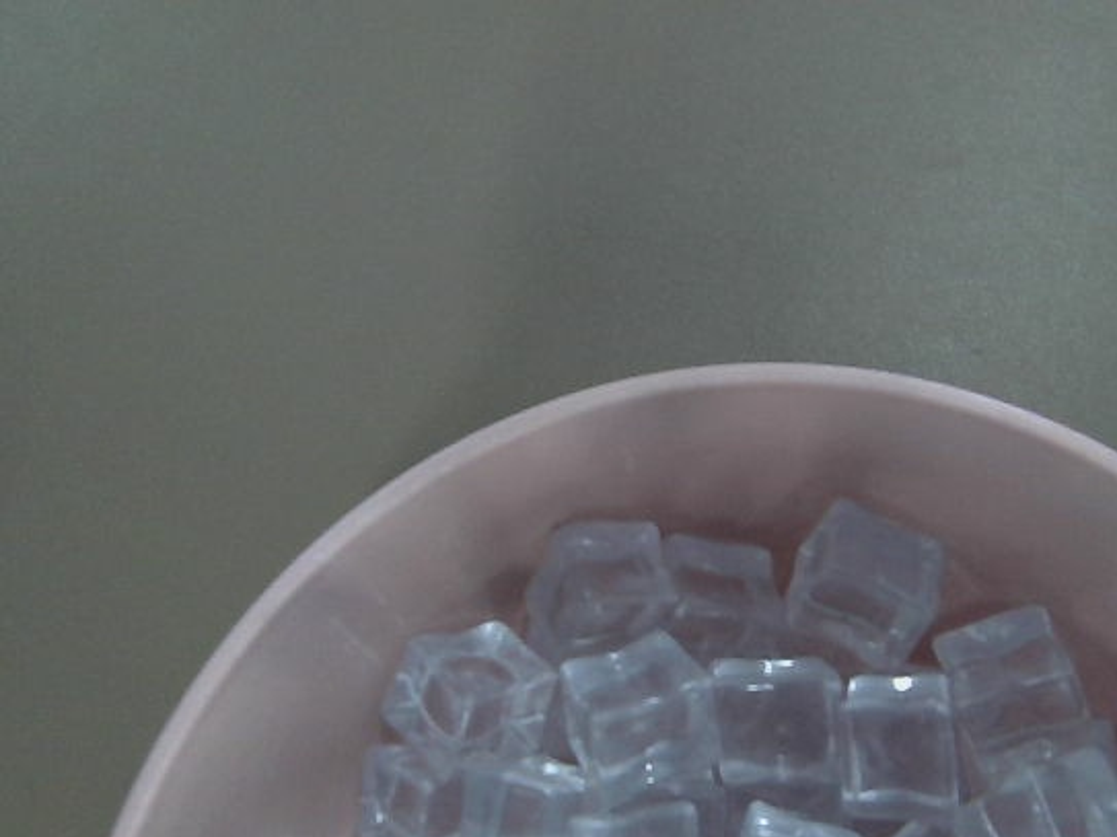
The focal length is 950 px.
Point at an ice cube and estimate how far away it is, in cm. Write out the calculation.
Position in the image: (867, 580)
Edges: (798, 551), (932, 618)
Size in the image = sqrt((932 - 798)^2 + (618 - 551)^2) = 150 px
Physical size: about 2.8 cm
Depth = focal length * physical size / size in the image = 950 * 2.8 / 150 = 17.7 cm
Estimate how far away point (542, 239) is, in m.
0.272
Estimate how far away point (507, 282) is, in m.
0.269
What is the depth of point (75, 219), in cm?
28.2
